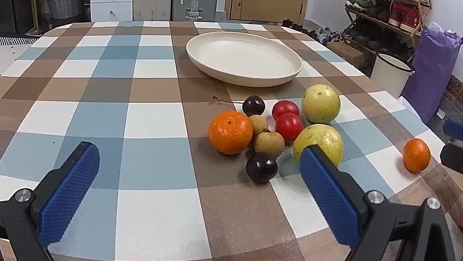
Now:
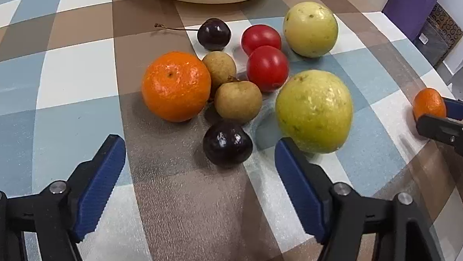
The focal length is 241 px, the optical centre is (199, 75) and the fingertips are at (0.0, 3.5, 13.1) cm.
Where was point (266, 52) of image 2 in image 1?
[288, 116]
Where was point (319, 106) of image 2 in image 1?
[318, 141]
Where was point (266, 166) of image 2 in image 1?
[286, 186]
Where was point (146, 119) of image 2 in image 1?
[206, 153]
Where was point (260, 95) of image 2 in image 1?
[283, 141]
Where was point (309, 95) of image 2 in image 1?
[313, 135]
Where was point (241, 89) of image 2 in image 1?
[271, 135]
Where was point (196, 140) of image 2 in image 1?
[240, 166]
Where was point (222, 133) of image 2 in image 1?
[258, 160]
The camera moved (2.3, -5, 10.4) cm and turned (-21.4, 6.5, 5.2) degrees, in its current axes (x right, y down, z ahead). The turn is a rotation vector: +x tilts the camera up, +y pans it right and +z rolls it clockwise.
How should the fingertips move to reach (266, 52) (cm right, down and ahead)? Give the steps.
Match in image 1: (288, 116)
Lens distortion: too large to triangulate
Depth ≈ 20.2 cm
Right of the camera ≈ 5.8 cm
Down from the camera ≈ -2.0 cm
From the fingertips = (right, down, depth) - fingertips = (5.8, -2.0, 20.2) - (0.0, 3.5, 13.1) = (5.8, -5.5, 7.1) cm
Between the fingers? no
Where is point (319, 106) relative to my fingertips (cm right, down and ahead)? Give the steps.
Match in image 1: (318, 141)
Lens distortion: too large to triangulate
Depth ≈ 14.5 cm
Right of the camera ≈ 7.9 cm
Down from the camera ≈ 2.1 cm
From the fingertips = (right, down, depth) - fingertips = (7.9, 2.1, 14.5) - (0.0, 3.5, 13.1) = (7.9, -1.4, 1.4) cm
Between the fingers? no
